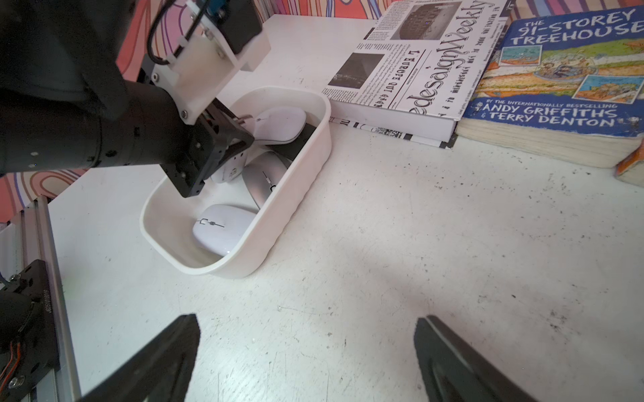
fingertip advance needed to reach the white rounded-rectangular plastic storage box @ (171,212) ... 20.1 cm
the white plastic computer mouse @ (222,223) from gripper fingertips ... 21.7 cm
the white rounded-rectangular plastic storage box @ (171,212) left/right of gripper ... Left
